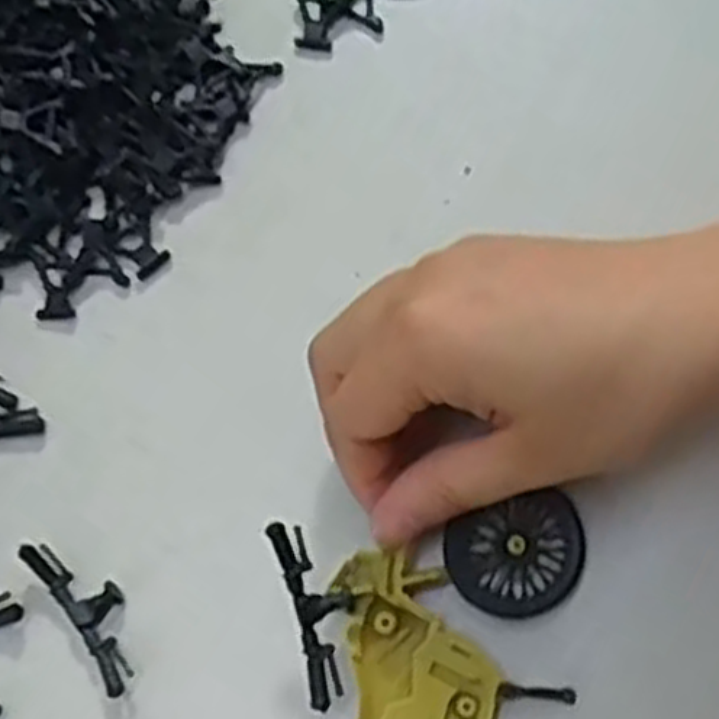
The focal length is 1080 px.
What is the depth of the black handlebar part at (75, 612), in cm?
29.8
